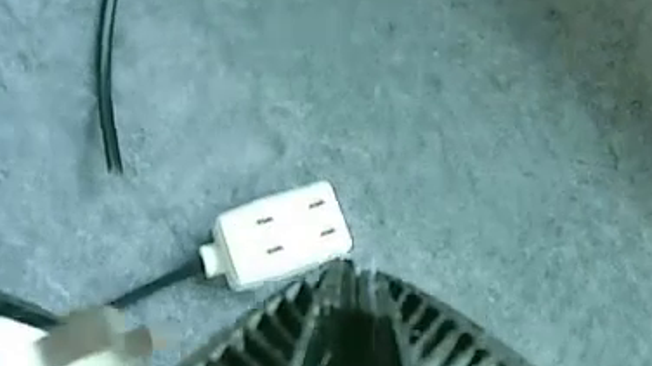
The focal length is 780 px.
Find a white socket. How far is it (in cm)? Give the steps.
Location: (273, 235)
Edge pixels: (205, 261), (342, 215)
Size in pixels = √((342 - 205)² + (261 - 215)²) = 145 px
True size ≈ 5.4 cm
Distance from the camera = focal length · true size / size in pixels = 780 · 5.4 / 145 = 29.0 cm
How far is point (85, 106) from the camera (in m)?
0.307
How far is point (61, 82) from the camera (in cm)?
30.6
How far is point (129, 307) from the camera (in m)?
0.288
